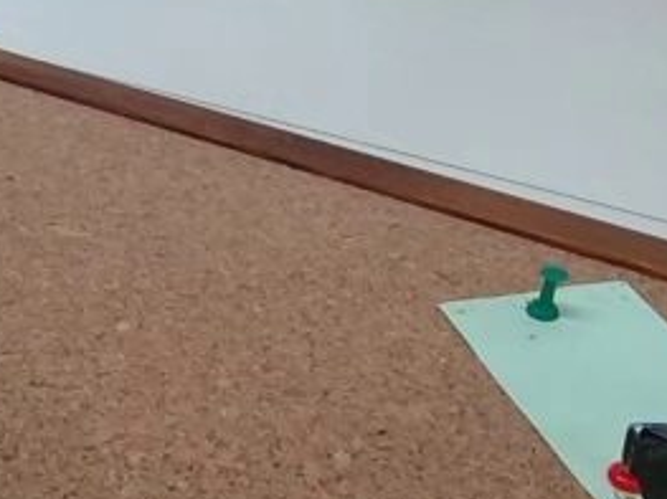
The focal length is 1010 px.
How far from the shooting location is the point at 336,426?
0.200 metres

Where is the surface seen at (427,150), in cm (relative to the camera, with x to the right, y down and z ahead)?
(3.0, -3.2, 34.8)

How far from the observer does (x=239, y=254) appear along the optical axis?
255 mm

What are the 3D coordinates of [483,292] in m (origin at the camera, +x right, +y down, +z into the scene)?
(0.036, 0.011, 0.253)

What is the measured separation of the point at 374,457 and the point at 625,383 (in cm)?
6.5

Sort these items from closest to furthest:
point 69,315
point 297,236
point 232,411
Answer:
point 232,411 → point 69,315 → point 297,236

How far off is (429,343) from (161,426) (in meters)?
0.068

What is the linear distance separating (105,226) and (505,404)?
113 mm

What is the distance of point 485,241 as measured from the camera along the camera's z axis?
277 millimetres

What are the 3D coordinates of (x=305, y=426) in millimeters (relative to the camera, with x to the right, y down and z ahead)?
(-6, 36, 199)

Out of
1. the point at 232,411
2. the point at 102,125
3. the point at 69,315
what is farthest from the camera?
the point at 102,125

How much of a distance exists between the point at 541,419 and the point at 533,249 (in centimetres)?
7.5

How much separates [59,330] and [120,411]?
0.106ft

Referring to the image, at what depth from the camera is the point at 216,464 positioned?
7.30 inches

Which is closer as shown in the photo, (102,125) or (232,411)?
(232,411)

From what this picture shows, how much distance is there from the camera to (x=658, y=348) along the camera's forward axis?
0.788 ft

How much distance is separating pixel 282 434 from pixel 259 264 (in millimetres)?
66

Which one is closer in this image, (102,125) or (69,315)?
(69,315)

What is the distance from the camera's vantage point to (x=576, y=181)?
1.113 ft

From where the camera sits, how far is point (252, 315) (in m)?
0.232

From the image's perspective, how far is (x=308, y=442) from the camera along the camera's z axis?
195 mm

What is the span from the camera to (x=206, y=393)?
204mm
